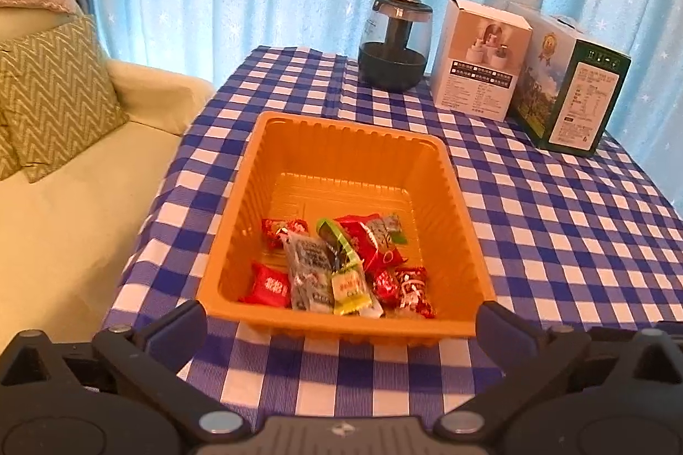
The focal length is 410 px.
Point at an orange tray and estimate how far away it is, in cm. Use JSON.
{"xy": [302, 167], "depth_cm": 47.7}
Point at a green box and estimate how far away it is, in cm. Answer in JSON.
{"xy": [569, 85], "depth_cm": 56.9}
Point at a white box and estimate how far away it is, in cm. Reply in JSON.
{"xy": [483, 42], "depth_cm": 62.4}
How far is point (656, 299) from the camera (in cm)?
40.2
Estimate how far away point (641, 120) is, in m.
0.856
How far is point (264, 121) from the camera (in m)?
0.440
